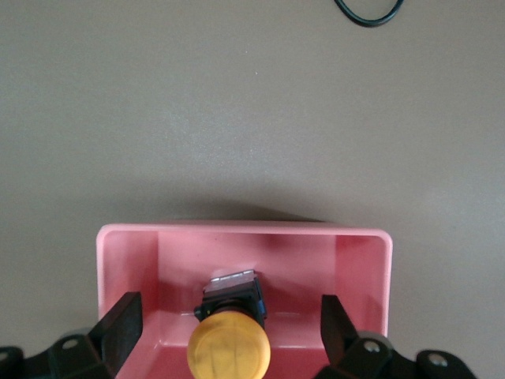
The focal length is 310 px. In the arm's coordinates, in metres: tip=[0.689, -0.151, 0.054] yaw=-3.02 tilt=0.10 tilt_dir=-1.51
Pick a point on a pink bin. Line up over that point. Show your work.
Pink bin: pixel (237, 230)
Where the gripper would land: (234, 301)
Gap right in the image ≈ 0.003 m
Gap up in the image ≈ 0.039 m
Image right, in the arm's axes = (cos(yaw), sin(yaw)) = (cos(-3.02), sin(-3.02)) = (-0.993, -0.121)
Image up, in the arm's axes = (-sin(yaw), cos(yaw)) = (0.121, -0.993)
Move = gap right * image right + gap up * image up = 0.003 * (-0.993, -0.121) + 0.039 * (0.121, -0.993) = (0.002, -0.039) m
Goal = tip + move = (0.689, -0.151) + (0.002, -0.039) = (0.691, -0.190) m
Distance to move = sqrt(0.002^2 + (-0.039)^2) = 0.039 m
Lined up before the move (within 0.02 m)? 0.039 >= 0.02, so no
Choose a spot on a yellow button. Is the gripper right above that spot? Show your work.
Yellow button: pixel (230, 347)
Where the gripper would land: (234, 301)
Gap right in the image ≈ -0.001 m
Gap up in the image ≈ -0.012 m
Image right, in the arm's axes = (cos(yaw), sin(yaw)) = (cos(-3.02), sin(-3.02)) = (-0.993, -0.121)
Image up, in the arm's axes = (-sin(yaw), cos(yaw)) = (0.121, -0.993)
Move = gap right * image right + gap up * image up = -0.001 * (-0.993, -0.121) + (-0.012) * (0.121, -0.993) = (0.000, 0.012) m
Goal = tip + move = (0.689, -0.151) + (0.000, 0.012) = (0.689, -0.139) m
Distance to move = sqrt(0.000^2 + 0.012^2) = 0.012 m
Lined up (within 0.02 m)? 0.012 < 0.02, so yes
